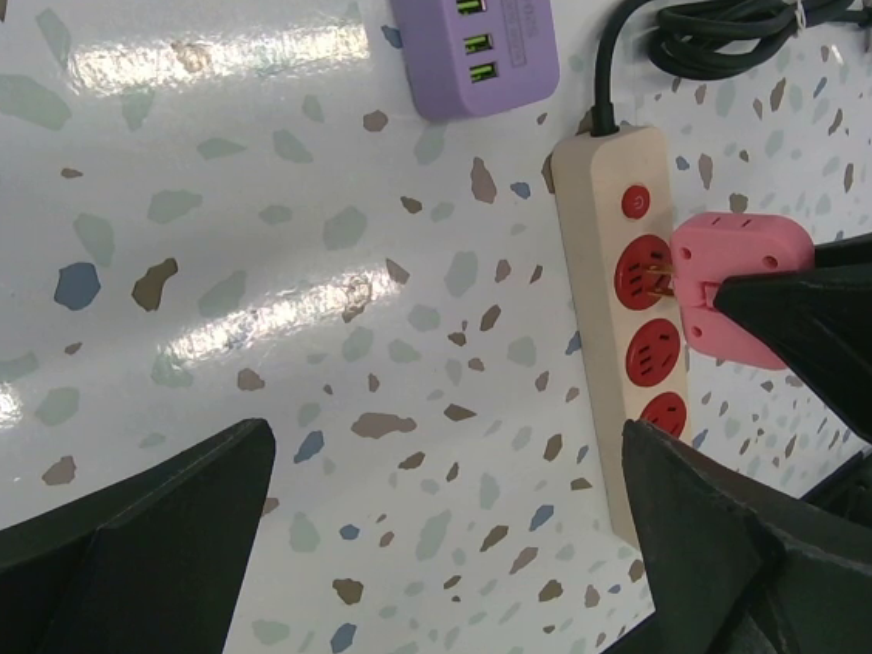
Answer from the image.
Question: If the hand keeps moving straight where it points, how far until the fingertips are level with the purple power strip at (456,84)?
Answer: In the pointing direction, the distance still to close between the jaws and the purple power strip at (456,84) is 123 millimetres.

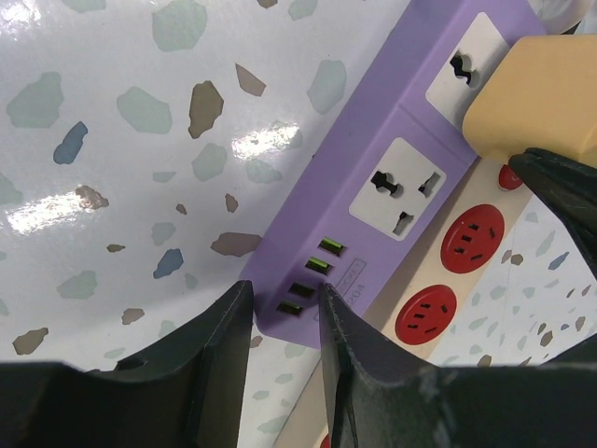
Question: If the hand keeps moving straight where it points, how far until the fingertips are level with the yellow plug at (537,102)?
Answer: In the pointing direction, the distance still to close between the jaws and the yellow plug at (537,102) is 20 millimetres.

